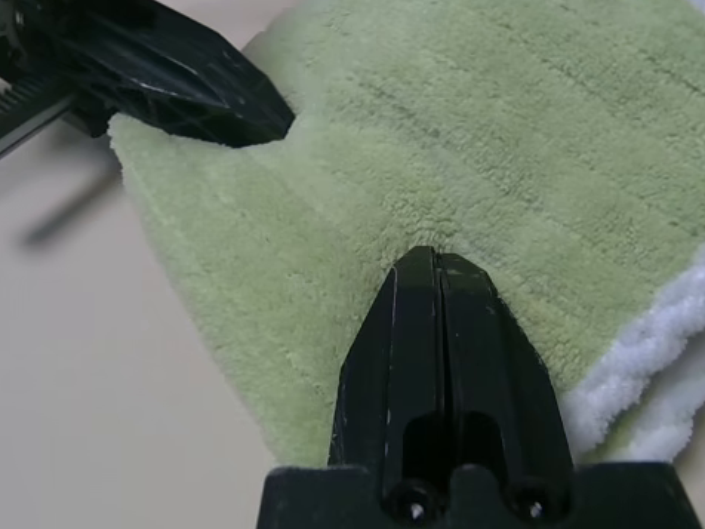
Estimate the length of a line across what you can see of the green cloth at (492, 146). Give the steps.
Real size ≈ 12.5 cm
Opposite edges: (214, 350), (690, 2)
Apparent size = sqrt((690 - 214)^2 + (350 - 2)^2) = 590 px
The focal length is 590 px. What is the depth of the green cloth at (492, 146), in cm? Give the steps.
Depth = focal length * real size / apparent size = 590 * 12.5 / 590 = 12.5 cm
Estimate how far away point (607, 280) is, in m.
0.109
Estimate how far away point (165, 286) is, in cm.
16.0
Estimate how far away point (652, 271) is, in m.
0.108
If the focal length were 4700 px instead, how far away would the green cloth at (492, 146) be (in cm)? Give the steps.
Depth = focal length * real size / apparent size = 4700 * 12.5 / 590 = 99.6 cm
